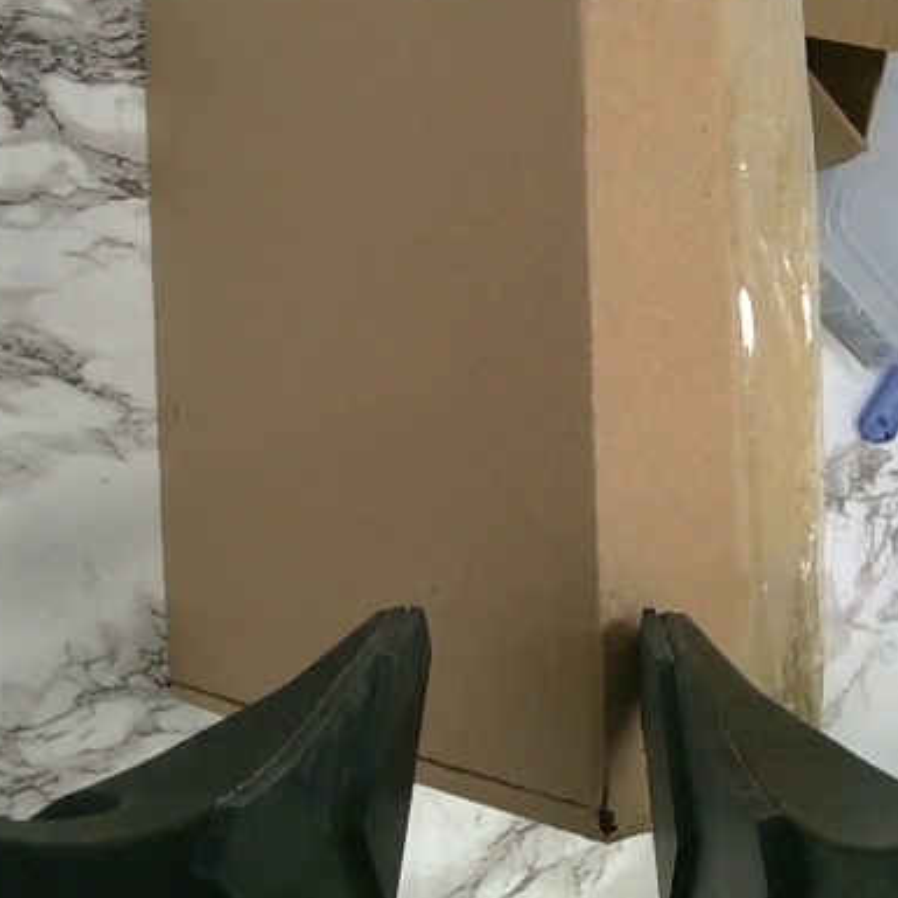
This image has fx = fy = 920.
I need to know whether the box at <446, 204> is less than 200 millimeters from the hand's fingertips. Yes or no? Yes.
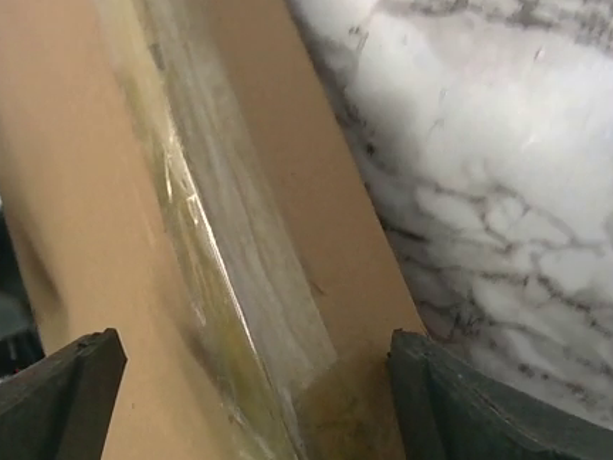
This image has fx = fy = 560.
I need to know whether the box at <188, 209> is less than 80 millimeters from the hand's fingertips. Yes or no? Yes.
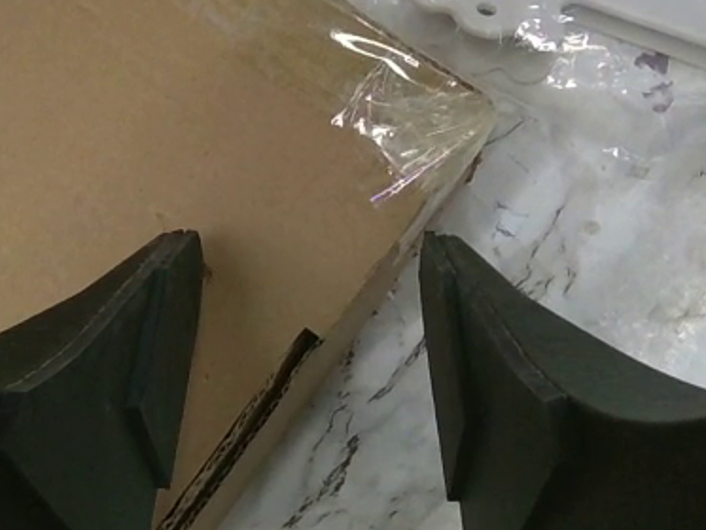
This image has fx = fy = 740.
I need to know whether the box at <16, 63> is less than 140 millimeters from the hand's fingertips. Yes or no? Yes.
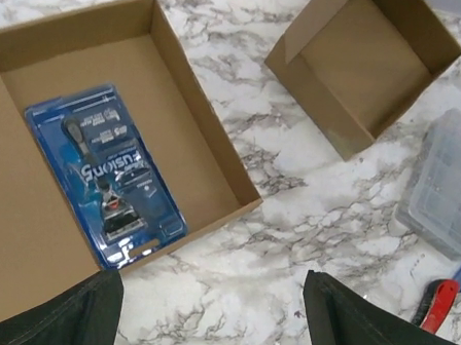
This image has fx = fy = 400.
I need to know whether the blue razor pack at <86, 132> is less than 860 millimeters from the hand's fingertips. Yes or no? Yes.
